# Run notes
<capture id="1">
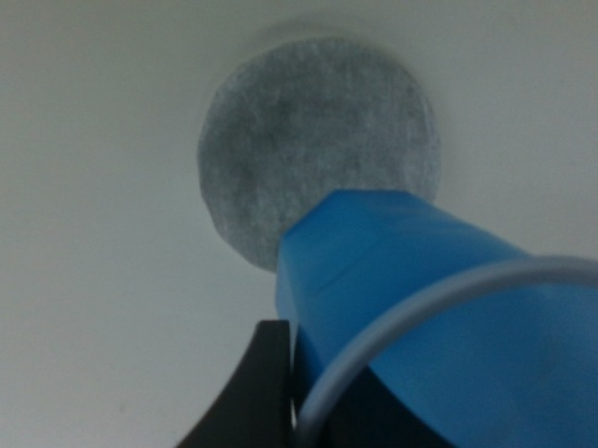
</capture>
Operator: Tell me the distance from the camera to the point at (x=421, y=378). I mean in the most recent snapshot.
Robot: 19.0 cm
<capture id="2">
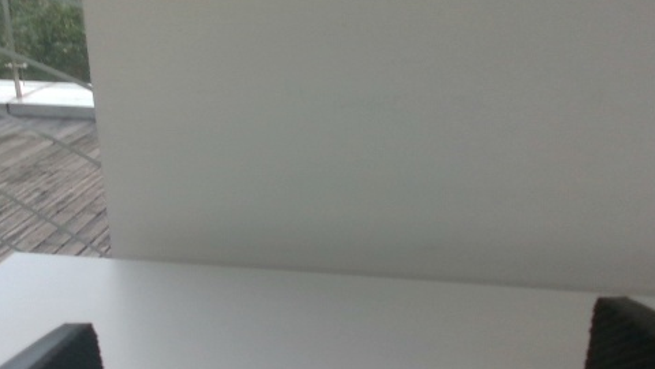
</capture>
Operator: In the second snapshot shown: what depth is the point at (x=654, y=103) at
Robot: 55.9 cm
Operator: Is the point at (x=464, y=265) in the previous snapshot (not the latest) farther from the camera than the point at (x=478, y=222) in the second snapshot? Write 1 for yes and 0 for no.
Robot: 0
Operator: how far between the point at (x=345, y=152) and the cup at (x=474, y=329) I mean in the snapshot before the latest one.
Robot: 7.8 cm
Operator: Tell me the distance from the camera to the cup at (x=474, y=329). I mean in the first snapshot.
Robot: 20.3 cm
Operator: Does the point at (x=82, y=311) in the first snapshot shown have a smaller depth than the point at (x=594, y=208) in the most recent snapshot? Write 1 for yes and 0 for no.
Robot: 1
